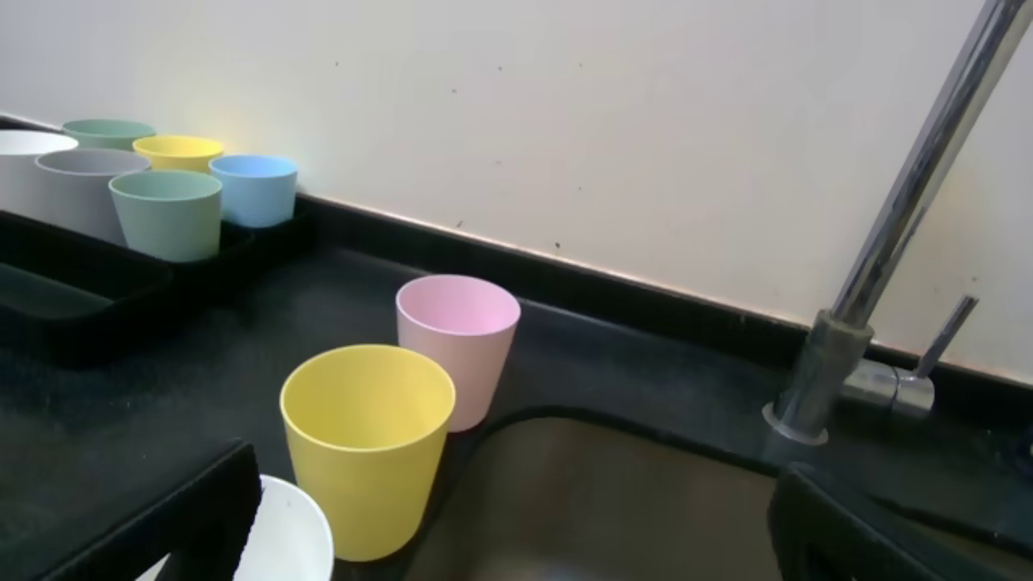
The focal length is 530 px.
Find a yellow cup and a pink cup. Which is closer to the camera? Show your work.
Yellow cup: at (367, 396), depth ~ 28.3 cm
Pink cup: at (457, 309), depth ~ 36.0 cm
Compare the depths: 28.3 < 36.0
Closer to the camera: yellow cup
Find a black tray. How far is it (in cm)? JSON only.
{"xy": [84, 289], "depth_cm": 41.9}
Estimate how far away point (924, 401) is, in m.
0.362
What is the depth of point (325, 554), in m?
0.173
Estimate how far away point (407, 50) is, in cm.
47.3
